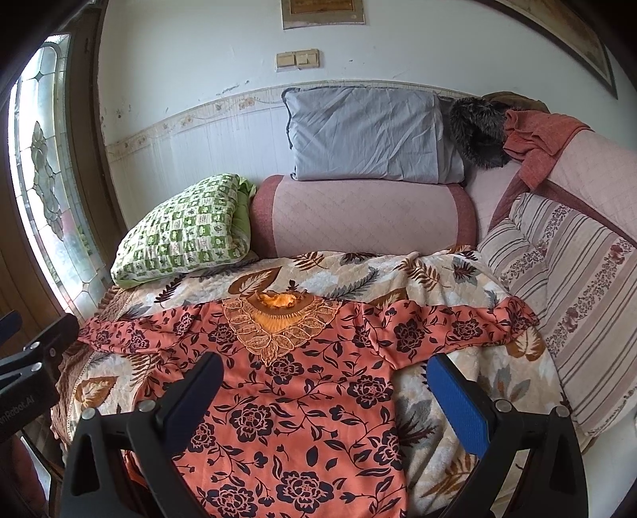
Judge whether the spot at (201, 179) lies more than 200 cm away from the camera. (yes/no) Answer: No
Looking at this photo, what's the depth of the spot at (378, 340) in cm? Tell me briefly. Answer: I'd say 47.1 cm.
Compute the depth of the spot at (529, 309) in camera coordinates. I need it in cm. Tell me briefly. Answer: Its depth is about 45.4 cm.
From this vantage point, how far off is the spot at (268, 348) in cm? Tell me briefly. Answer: Approximately 48.2 cm.
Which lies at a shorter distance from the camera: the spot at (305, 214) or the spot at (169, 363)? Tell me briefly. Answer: The closer one is the spot at (169, 363).
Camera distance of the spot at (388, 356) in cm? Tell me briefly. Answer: It's roughly 43.5 cm from the lens.
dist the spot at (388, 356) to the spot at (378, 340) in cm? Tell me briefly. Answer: approx 4.4 cm
